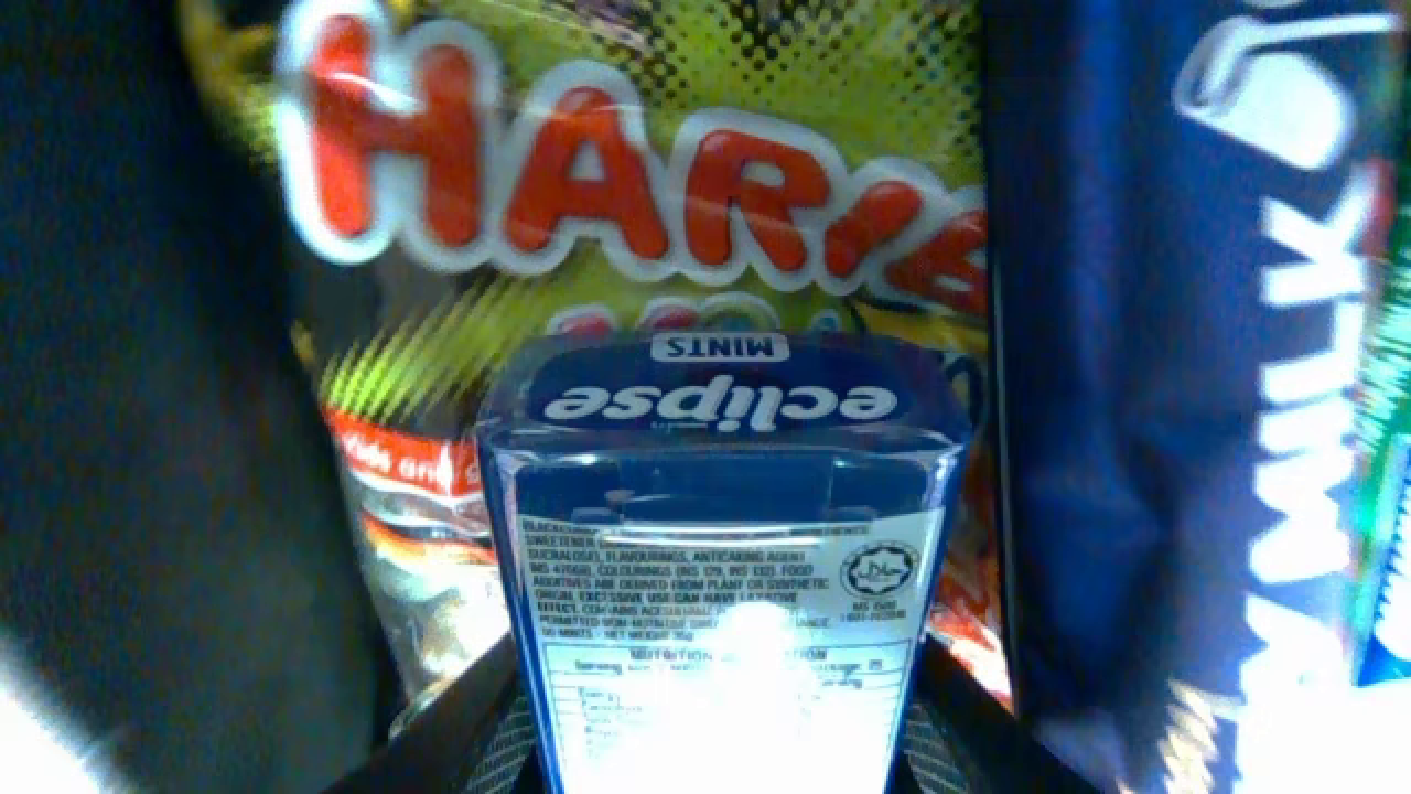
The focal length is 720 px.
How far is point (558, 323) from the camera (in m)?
0.07
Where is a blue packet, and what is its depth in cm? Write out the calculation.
Location: (722, 466)
Endpoints: (501, 563), (940, 563)
Apparent size = 940 - 501 = 439 px
Real size ≈ 3.6 cm
Depth = focal length · real size / apparent size = 720 · 3.6 / 439 = 5.9 cm
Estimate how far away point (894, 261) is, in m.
0.07
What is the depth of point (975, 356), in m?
0.07
